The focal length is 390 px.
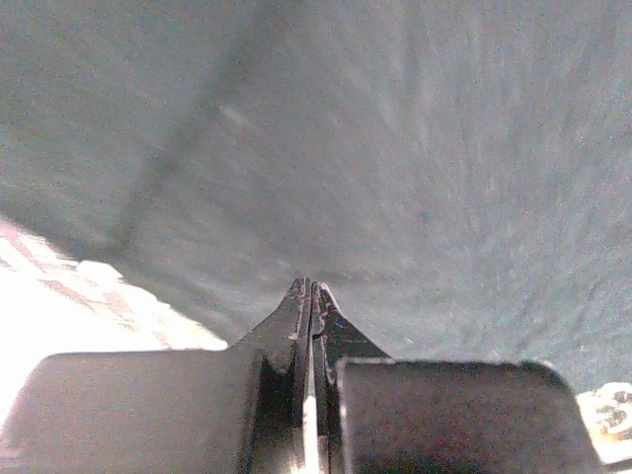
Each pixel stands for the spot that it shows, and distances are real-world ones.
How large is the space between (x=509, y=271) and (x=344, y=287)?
2.74 inches

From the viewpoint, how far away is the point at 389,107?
121 mm

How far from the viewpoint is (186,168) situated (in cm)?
14.1

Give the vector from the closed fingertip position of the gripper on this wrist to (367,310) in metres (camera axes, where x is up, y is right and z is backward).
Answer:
(-0.014, 0.026, -0.033)

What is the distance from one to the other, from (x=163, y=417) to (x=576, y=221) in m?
0.156

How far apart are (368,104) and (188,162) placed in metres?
0.067

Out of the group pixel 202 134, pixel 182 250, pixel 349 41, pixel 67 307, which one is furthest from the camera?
pixel 67 307

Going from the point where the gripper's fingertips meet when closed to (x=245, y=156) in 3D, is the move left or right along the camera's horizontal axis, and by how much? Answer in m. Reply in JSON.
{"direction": "left", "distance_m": 0.024}

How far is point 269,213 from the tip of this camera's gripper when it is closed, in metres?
0.034

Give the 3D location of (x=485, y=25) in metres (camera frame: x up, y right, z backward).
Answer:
(0.059, 0.046, -0.105)

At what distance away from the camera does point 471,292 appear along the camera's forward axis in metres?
0.168

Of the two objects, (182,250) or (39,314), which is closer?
(182,250)

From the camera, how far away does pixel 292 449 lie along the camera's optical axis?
0.066 metres

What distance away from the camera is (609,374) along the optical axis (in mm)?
198

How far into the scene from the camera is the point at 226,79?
11.9 centimetres

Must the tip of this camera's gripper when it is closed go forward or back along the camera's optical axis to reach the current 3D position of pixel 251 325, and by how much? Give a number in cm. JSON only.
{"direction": "forward", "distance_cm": 4.7}

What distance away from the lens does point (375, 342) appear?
19.6cm

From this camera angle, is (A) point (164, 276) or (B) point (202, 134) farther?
(A) point (164, 276)

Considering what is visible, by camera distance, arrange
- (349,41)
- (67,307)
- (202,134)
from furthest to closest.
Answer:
1. (67,307)
2. (202,134)
3. (349,41)

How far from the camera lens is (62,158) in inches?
5.55

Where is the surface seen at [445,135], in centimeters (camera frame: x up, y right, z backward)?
(3.4, 4.2, -12.5)

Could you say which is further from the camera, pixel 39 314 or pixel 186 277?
pixel 39 314

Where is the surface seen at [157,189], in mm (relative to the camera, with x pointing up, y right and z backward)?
(20, -61, -147)

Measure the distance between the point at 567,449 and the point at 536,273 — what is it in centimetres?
14.7

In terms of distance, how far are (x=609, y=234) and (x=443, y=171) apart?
70 mm

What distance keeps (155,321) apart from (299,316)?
128mm

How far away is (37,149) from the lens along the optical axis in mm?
140
